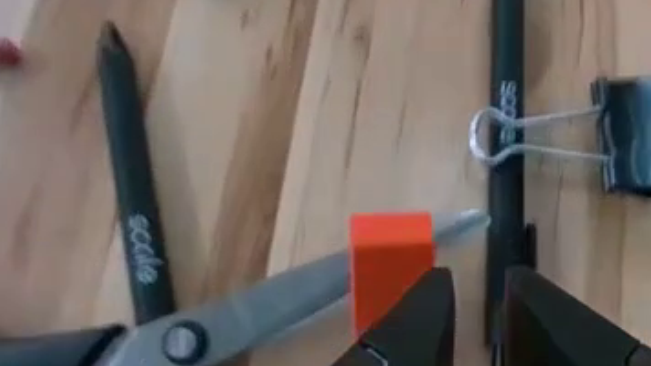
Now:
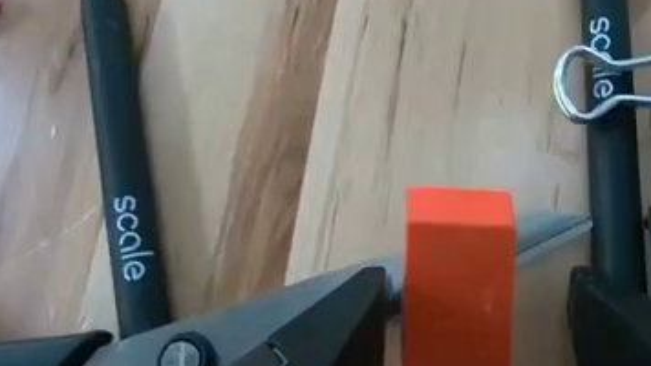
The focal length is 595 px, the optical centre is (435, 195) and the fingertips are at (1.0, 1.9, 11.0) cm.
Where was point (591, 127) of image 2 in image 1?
[493, 167]
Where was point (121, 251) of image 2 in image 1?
[135, 259]
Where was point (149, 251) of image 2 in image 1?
[157, 258]
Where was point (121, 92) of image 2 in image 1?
[131, 130]
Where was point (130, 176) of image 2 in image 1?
[140, 199]
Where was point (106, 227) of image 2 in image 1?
[122, 240]
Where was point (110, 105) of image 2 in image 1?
[124, 142]
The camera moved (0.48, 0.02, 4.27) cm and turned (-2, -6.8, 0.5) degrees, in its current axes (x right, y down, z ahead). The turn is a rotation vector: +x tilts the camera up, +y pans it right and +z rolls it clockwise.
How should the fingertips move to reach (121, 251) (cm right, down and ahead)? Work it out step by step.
Match in image 1: (135, 259)
Lens distortion: small
With the camera's turn undone = (135, 259) rotated by (2, 6.8, -0.5) degrees = (220, 238)
Shift in x = 220 - 121 = 99 px
Pixels from centre = 220 - 435 = -215 px
Depth = (focal length · move right - pixels from centre · move ahead) / shift = (595 · 0.48 - (-215) · 4.27) / 99 = (285.6 - (-918.05)) / 99 = 1203.65 / 99 = 12.2 cm
Right of the camera = (x - centre x) · depth / focal length = (121 - 435) · 12.2 / 595 = -6.4 cm
Down from the camera = (y - centre y) · depth / focal length = (251 - 195) · 12.2 / 595 = 1.1 cm
From the fingertips = (right, down, depth) - fingertips = (-6.4, 1.1, 12.2) - (1.0, 1.9, 11.0) = (-7.4, -0.8, 1.2) cm
Between the fingers? no
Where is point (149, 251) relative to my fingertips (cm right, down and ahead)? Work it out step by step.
Match in image 1: (157, 258)
Lens distortion: small
With the camera's turn undone = (157, 258) rotated by (2, 6.8, -0.5) degrees = (240, 237)
Shift in x = 240 - 149 = 91 px
Pixels from centre = 240 - 435 = -195 px
Depth = (focal length · move right - pixels from centre · move ahead) / shift = (595 · 0.48 - (-195) · 4.27) / 91 = (285.6 - (-832.65)) / 91 = 1118.25 / 91 = 12.3 cm
Right of the camera = (x - centre x) · depth / focal length = (149 - 435) · 12.3 / 595 = -5.9 cm
Down from the camera = (y - centre y) · depth / focal length = (251 - 195) · 12.3 / 595 = 1.2 cm
From the fingertips = (right, down, depth) - fingertips = (-5.9, 1.2, 12.3) - (1.0, 1.9, 11.0) = (-6.9, -0.7, 1.3) cm
Between the fingers? no
